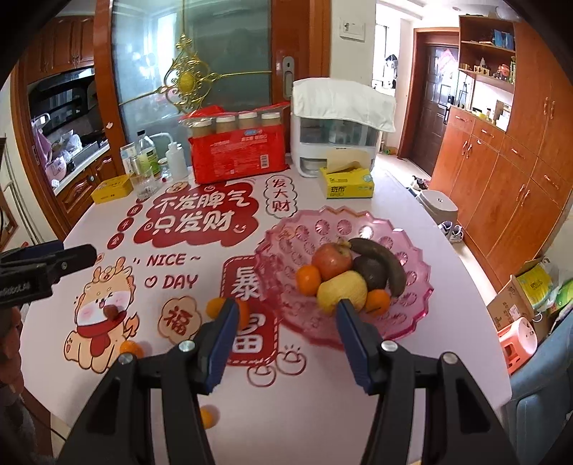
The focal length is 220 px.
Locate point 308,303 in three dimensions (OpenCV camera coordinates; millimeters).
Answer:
(33, 88, 325)

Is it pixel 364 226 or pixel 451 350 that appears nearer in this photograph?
pixel 451 350

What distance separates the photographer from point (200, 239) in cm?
44.6

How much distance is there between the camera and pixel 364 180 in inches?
20.71

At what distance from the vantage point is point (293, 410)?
0.729ft

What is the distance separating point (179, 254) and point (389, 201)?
54.9cm

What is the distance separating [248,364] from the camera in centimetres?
26.8

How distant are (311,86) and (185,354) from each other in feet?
1.97

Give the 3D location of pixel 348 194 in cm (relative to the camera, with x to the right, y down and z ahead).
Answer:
(16.1, -13.6, 54.4)

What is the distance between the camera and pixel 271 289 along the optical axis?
0.963 feet

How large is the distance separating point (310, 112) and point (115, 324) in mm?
628

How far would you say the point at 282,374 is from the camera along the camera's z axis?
25.9cm

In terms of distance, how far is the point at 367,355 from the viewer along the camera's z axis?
69mm

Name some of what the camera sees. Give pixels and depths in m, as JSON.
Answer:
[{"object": "dark banana", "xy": [383, 259], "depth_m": 0.332}, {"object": "apple", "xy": [331, 259], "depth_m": 0.331}, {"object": "yellow pear", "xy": [342, 290], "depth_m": 0.277}, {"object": "pink plastic fruit bowl", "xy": [412, 315], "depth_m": 0.253}]

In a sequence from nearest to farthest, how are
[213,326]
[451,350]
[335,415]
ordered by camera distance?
1. [213,326]
2. [335,415]
3. [451,350]

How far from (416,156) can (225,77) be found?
3.00 m

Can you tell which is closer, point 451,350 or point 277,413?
point 277,413

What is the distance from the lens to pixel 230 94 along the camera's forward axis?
1.971 ft
